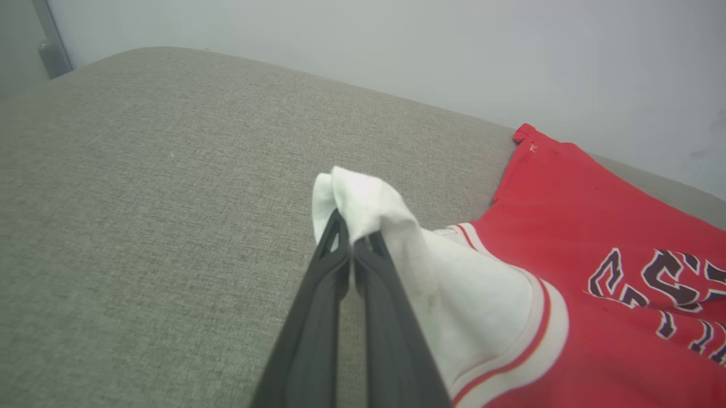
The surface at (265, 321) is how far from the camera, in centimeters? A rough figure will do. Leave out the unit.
14
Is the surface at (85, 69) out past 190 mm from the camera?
Yep.
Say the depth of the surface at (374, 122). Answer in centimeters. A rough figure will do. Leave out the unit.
32
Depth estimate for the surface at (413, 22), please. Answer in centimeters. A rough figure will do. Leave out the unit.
49
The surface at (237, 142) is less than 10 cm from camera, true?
Nope.
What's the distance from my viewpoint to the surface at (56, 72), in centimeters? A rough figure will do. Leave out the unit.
59
